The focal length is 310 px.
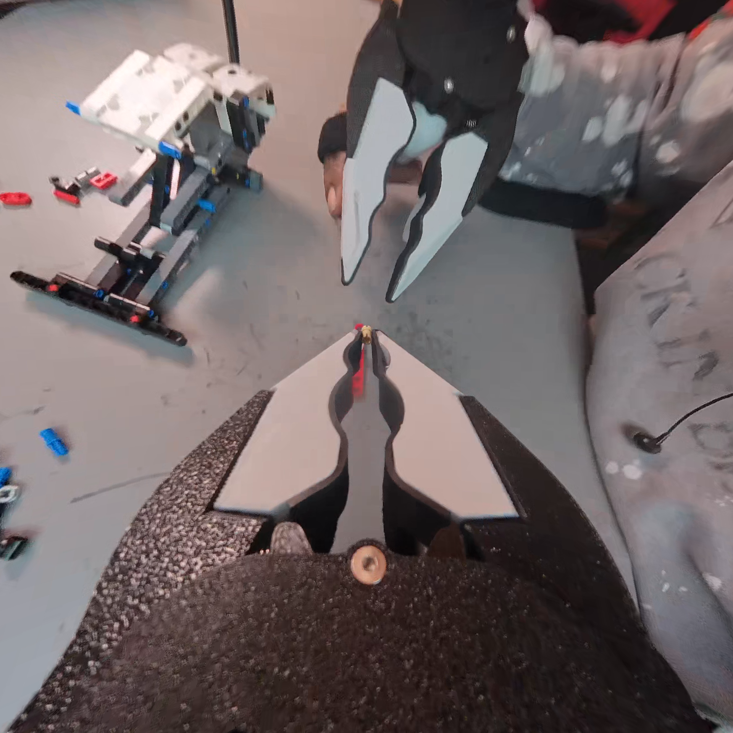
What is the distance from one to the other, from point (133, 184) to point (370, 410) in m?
0.205

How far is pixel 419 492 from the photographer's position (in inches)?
2.66

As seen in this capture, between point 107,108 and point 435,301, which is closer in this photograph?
point 107,108

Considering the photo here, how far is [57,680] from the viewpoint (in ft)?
0.139

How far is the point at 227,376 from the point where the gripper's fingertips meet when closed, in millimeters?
101

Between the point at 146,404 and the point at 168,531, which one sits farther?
the point at 146,404

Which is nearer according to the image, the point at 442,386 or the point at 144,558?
the point at 144,558

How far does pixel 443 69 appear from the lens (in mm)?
158

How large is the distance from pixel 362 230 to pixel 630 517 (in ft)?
0.846

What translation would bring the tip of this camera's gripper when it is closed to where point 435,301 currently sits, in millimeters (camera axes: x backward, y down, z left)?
(-105, -40, -57)

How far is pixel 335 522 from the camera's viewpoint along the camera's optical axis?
175mm

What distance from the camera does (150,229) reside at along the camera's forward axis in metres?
0.216

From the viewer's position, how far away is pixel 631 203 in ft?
1.075

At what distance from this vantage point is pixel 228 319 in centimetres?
21.2

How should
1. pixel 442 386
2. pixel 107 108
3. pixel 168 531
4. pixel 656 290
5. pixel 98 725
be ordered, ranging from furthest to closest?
pixel 656 290, pixel 107 108, pixel 442 386, pixel 168 531, pixel 98 725

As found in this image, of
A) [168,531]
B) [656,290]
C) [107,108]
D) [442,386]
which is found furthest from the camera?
[656,290]

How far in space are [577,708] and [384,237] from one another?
28.4 centimetres

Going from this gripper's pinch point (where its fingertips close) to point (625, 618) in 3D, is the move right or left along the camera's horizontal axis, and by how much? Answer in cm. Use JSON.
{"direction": "right", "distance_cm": 4.1}

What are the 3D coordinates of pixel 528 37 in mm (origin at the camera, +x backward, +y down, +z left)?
(-225, -240, -118)

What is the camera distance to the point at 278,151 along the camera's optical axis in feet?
0.947

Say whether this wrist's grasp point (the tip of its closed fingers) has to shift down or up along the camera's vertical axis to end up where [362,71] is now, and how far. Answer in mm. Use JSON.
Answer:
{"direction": "up", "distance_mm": 134}

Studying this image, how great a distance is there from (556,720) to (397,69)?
0.751ft

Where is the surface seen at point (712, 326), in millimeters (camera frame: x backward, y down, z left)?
(-195, -25, -220)

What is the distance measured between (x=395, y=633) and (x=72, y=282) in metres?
0.243

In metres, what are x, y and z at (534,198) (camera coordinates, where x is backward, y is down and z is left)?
(-0.316, -0.172, -0.172)

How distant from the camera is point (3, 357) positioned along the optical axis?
17.4 cm

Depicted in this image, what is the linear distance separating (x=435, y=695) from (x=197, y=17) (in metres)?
0.565
